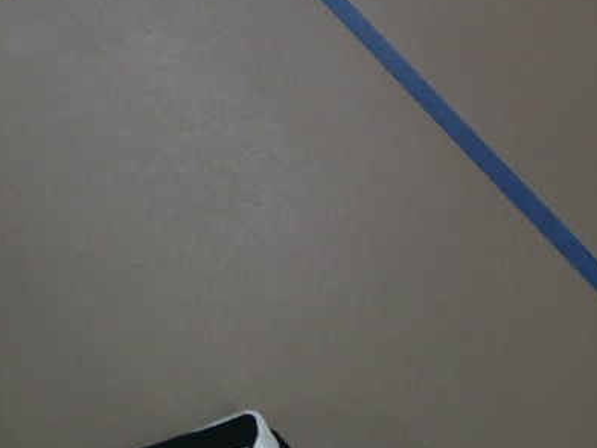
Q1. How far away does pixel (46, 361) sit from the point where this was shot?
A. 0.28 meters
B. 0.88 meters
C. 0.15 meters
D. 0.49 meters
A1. A. 0.28 meters

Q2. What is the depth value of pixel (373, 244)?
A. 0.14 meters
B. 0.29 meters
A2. B. 0.29 meters

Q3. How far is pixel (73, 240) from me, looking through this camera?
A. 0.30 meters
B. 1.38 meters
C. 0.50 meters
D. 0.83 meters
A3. A. 0.30 meters

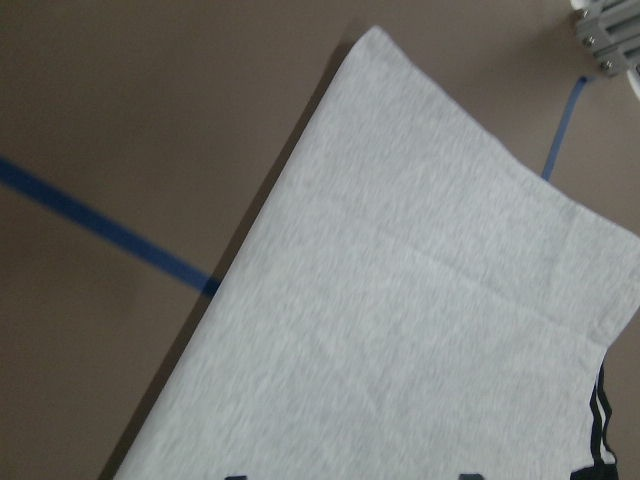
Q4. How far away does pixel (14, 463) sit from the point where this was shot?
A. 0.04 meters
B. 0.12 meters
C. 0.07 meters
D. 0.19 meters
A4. D. 0.19 meters

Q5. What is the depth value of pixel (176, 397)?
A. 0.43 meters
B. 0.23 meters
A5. B. 0.23 meters

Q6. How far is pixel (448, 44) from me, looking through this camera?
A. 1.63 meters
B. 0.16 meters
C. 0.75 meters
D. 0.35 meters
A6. D. 0.35 meters

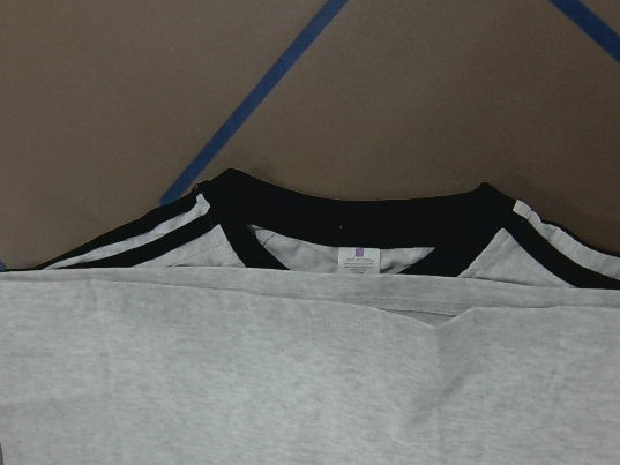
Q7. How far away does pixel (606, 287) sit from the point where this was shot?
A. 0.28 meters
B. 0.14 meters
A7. A. 0.28 meters

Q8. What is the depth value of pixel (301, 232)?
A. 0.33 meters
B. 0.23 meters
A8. A. 0.33 meters

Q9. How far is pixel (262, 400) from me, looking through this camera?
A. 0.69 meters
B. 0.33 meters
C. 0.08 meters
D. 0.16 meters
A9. B. 0.33 meters

